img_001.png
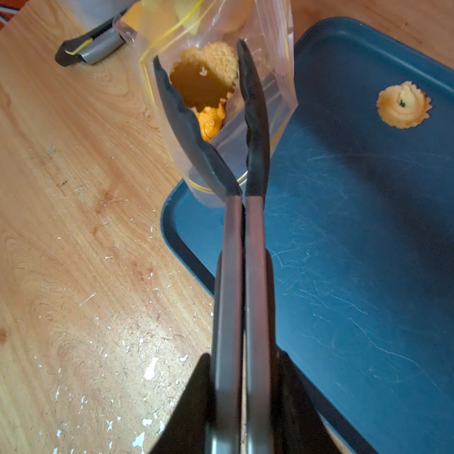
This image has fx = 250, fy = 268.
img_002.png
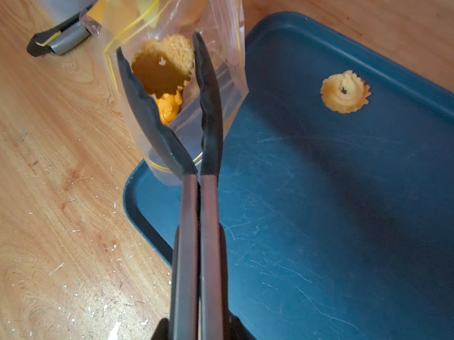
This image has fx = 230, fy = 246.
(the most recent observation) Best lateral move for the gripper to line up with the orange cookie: right.
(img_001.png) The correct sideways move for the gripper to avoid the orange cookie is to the left.
